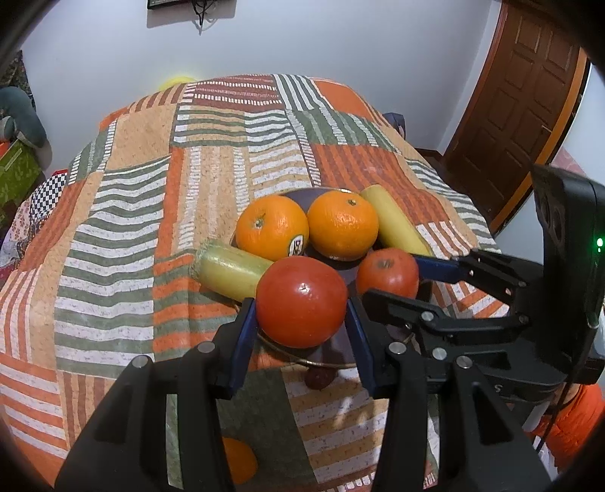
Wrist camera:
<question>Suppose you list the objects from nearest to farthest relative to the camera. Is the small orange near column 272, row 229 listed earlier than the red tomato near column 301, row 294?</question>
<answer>no</answer>
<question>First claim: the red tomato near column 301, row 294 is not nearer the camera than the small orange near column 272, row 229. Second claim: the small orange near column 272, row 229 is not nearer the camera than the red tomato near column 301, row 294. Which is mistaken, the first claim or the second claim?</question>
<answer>the first claim</answer>
